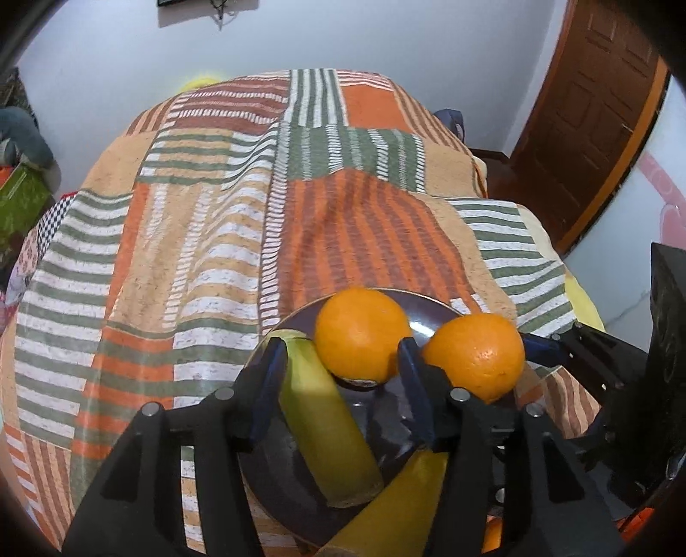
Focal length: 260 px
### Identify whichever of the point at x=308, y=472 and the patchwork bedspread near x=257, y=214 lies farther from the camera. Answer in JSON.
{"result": "patchwork bedspread near x=257, y=214"}

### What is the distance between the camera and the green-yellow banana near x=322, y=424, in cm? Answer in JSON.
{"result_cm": 12.4}

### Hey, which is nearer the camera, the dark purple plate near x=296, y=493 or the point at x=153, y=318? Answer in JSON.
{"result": "dark purple plate near x=296, y=493"}

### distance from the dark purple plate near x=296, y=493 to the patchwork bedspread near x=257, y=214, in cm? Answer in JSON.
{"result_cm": 22.9}

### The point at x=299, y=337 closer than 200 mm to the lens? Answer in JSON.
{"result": true}

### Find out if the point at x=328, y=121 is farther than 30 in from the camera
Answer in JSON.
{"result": false}

